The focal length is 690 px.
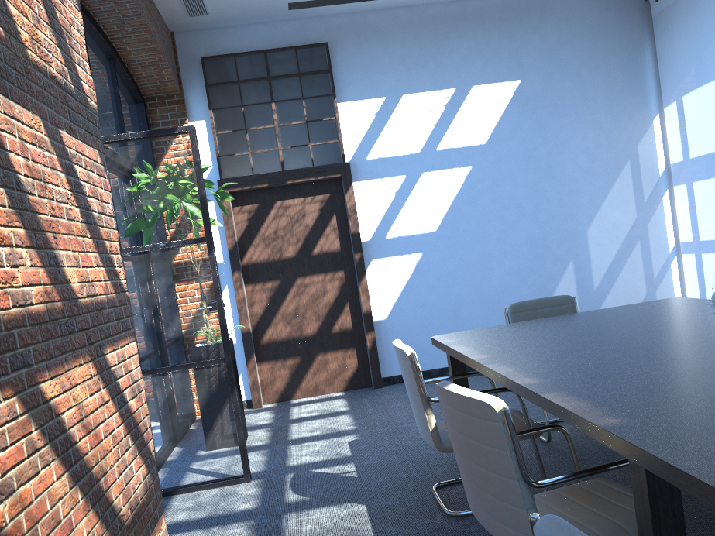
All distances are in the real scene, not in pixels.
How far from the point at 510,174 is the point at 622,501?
5.49m

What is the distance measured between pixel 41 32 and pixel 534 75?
19.0 ft

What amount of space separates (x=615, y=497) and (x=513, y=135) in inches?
221

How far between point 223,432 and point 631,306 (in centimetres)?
295

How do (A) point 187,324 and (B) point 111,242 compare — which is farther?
(A) point 187,324

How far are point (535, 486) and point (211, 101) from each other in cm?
604

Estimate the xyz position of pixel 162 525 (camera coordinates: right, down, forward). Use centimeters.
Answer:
(-102, 135, 356)

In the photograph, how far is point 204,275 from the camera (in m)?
4.69

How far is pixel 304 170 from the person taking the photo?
7.27 m

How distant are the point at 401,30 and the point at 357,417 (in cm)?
412

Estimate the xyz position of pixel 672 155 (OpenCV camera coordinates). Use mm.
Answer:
(3456, -1234, 7528)

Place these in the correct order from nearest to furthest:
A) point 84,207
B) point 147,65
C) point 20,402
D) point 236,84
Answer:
point 20,402
point 84,207
point 147,65
point 236,84

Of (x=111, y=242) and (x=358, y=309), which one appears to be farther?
(x=358, y=309)

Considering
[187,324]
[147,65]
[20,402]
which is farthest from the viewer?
[147,65]

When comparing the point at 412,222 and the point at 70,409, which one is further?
the point at 412,222

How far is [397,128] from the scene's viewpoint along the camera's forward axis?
7.44 meters

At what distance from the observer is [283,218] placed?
7397 mm

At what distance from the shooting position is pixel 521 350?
141 inches

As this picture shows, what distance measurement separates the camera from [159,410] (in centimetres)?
467

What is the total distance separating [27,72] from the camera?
267 centimetres

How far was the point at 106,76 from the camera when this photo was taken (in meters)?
6.02

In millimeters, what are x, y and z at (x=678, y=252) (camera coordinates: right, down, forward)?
(3629, -178, 7710)

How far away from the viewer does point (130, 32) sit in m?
5.93
